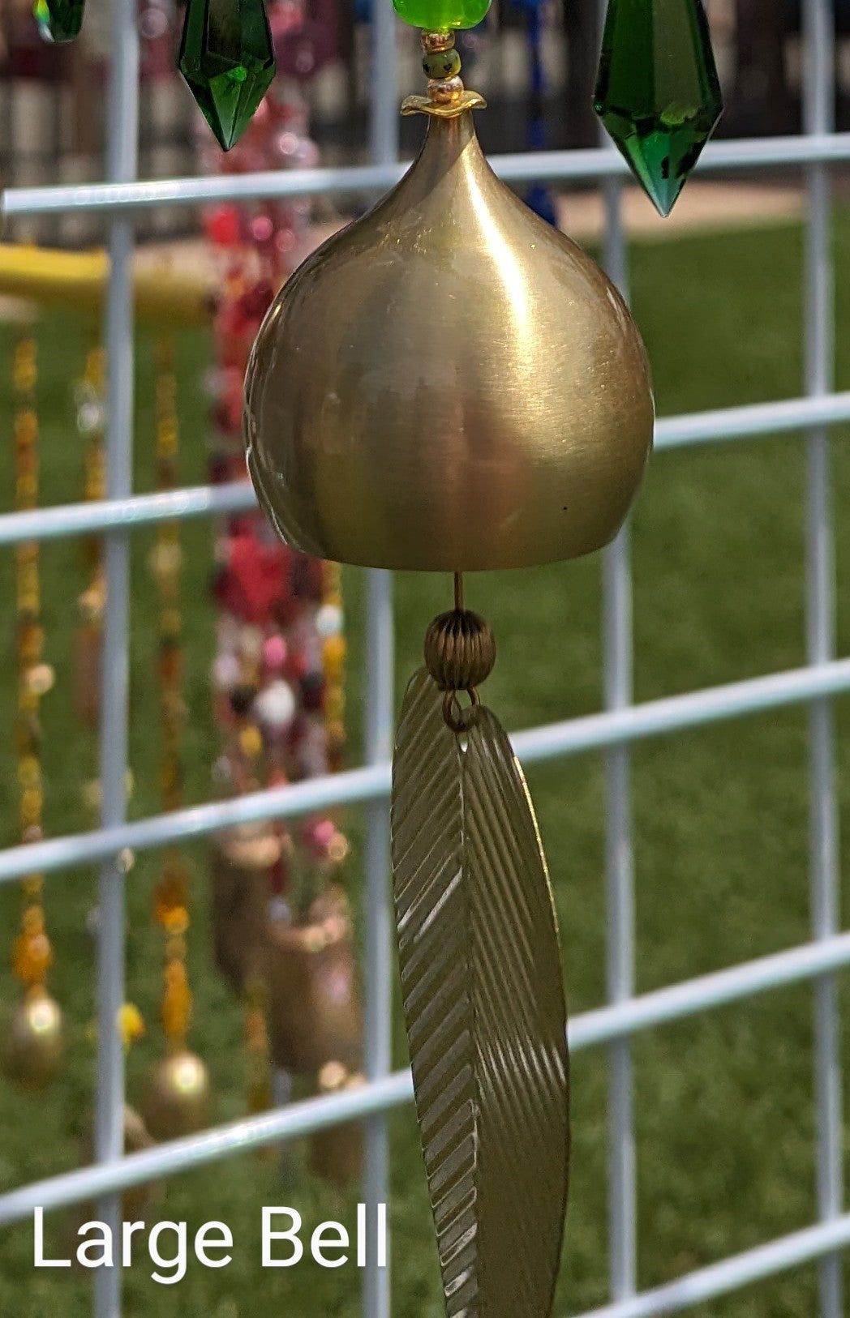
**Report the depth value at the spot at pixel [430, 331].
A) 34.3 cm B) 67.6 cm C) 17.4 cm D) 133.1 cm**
A) 34.3 cm

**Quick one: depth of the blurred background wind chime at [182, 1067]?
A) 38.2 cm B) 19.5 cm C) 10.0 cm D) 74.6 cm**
D) 74.6 cm

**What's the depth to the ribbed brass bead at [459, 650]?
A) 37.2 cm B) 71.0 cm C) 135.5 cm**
A) 37.2 cm

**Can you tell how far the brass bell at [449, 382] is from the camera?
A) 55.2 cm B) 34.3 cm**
B) 34.3 cm

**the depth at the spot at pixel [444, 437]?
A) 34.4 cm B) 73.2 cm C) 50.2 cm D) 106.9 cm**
A) 34.4 cm

